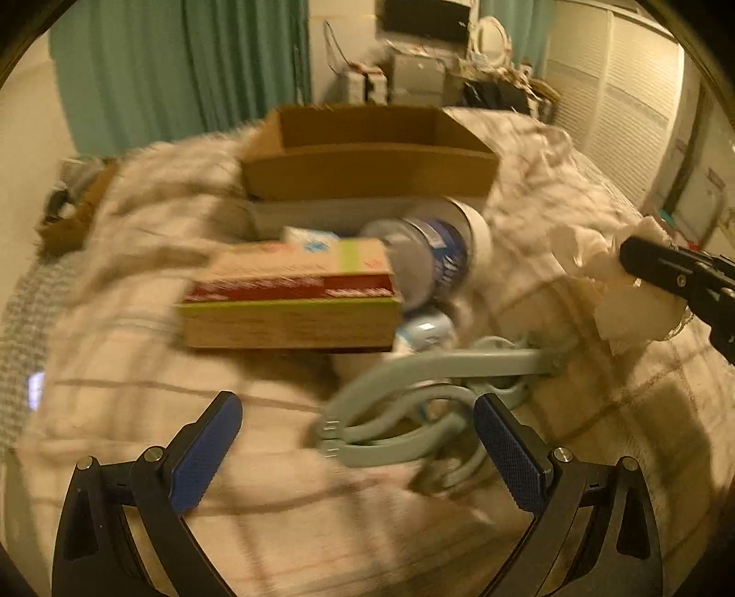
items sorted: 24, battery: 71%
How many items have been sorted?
24 items
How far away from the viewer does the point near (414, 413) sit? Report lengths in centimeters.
12.0 cm
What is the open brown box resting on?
The plaid-covered bed
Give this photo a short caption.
Robot gripper over a cluttered bed
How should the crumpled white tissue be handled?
Pinch it gently so it doesn't tear.
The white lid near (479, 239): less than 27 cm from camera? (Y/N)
Y
